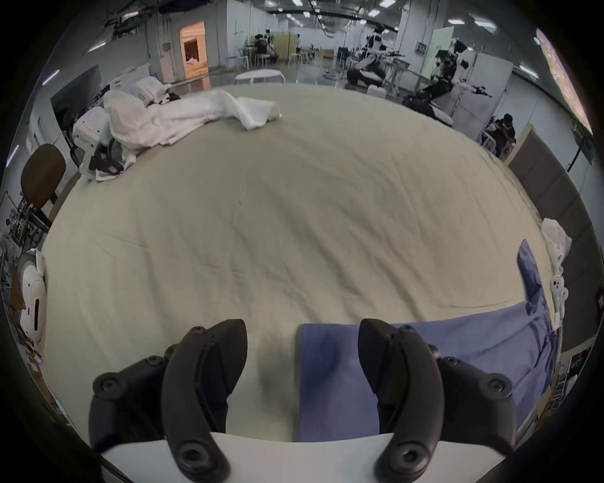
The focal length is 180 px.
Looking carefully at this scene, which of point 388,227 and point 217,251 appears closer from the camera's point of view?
point 217,251

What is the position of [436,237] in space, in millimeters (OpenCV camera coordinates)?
(166, -5, 180)

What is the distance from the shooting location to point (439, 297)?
14.4cm

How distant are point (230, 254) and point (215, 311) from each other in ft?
0.17

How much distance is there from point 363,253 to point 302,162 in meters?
0.14

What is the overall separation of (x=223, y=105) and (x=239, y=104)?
3.8 centimetres

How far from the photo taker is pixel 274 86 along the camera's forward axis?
468mm

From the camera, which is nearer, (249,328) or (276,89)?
(249,328)

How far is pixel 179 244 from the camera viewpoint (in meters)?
0.15

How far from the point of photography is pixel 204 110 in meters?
0.29

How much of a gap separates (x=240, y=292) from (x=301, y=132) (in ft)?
0.89

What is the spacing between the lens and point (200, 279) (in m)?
0.14

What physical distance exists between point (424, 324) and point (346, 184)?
180mm

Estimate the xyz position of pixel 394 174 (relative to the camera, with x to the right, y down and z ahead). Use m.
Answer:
(0.139, -0.101, 0.232)

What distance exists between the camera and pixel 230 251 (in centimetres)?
15.4

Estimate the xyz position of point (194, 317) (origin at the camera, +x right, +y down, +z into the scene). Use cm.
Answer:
(-9.0, 6.3, 12.2)

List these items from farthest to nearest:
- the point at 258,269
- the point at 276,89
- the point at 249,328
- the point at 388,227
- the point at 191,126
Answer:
the point at 276,89, the point at 191,126, the point at 388,227, the point at 258,269, the point at 249,328

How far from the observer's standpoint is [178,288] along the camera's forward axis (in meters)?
0.13

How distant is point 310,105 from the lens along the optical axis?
358 millimetres

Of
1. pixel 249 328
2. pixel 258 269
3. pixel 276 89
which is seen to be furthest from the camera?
pixel 276 89

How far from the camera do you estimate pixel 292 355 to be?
116mm

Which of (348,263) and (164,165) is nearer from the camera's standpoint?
(348,263)

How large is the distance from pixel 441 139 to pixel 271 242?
1.967 ft
